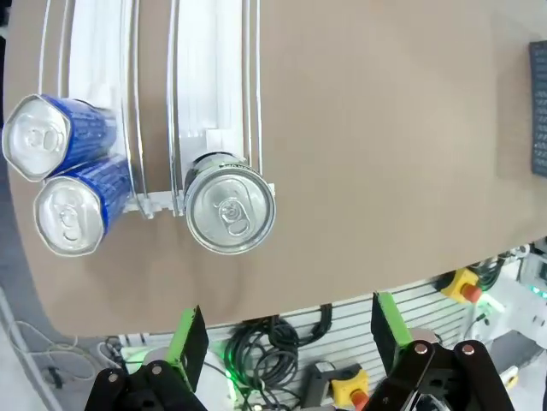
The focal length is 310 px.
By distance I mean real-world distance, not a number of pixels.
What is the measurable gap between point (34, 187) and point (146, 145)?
0.140 meters

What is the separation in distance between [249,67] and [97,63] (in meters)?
0.159

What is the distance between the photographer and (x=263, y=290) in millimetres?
372

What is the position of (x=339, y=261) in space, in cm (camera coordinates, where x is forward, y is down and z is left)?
(39.2, 5.1, -7.8)

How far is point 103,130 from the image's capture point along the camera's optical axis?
21.7cm

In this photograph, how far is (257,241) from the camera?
0.634ft

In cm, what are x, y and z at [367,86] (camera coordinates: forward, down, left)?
(33.6, -16.1, -10.6)

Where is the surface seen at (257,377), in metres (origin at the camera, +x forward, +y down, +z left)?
(0.517, 0.284, 0.040)

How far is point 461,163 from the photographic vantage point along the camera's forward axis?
41.1 centimetres

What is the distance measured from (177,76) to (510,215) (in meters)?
0.608

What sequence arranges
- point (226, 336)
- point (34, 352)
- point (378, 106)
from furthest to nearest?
point (34, 352)
point (226, 336)
point (378, 106)

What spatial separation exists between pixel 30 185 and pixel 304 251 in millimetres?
331

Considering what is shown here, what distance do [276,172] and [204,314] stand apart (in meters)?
0.191

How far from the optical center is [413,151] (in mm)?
379

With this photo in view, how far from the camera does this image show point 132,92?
0.265m

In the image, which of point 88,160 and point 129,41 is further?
point 129,41

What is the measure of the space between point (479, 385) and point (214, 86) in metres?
0.309

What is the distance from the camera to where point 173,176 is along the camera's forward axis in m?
0.302

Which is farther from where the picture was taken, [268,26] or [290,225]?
[290,225]

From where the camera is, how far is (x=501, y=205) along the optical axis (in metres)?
0.470

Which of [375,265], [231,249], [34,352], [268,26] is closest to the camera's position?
[231,249]

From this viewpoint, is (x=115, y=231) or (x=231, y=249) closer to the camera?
(x=231, y=249)

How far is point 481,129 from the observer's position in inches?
16.07
